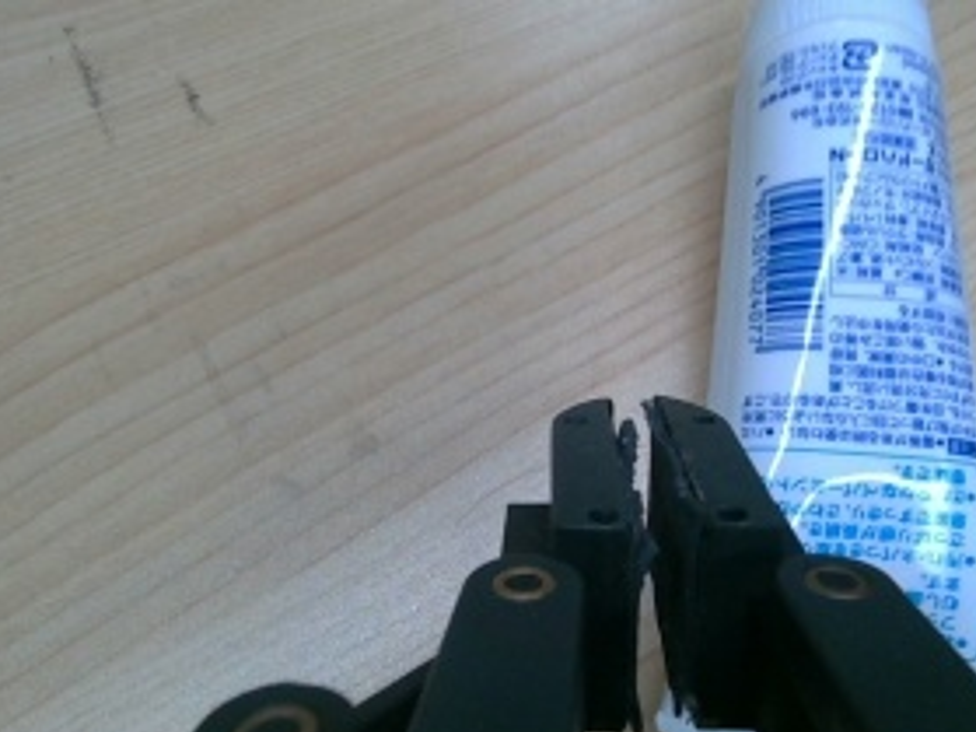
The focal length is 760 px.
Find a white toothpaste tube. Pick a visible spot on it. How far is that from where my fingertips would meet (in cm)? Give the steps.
Where the fingertips would meet: at (618, 471), depth ≈ 11.4 cm
White toothpaste tube: at (851, 299), depth ≈ 12.9 cm
Forward = object depth - fingertip depth = 12.9 - 11.4 = 1.5 cm
Right of the fingertips ≈ 4.1 cm
Down from the fingertips ≈ -2.8 cm
Total distance = sqrt(forward^2 + right^2 + down^2) = sqrt(1.5^2 + 4.1^2 + (-2.8)^2) = 5.2 cm
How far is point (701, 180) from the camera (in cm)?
17.4
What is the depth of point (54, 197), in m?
0.172
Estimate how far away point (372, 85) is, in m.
0.185
